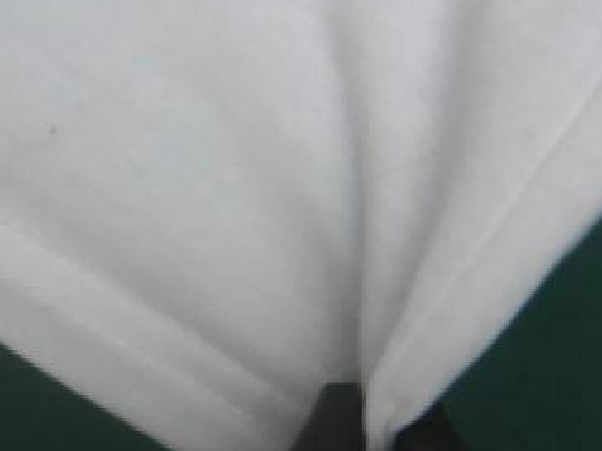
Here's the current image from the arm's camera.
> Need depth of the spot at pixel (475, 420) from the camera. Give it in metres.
0.178m.
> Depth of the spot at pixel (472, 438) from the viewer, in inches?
7.1in.
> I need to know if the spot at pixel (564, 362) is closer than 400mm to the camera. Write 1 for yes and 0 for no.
1
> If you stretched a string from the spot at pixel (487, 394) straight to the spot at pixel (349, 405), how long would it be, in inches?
3.0in.
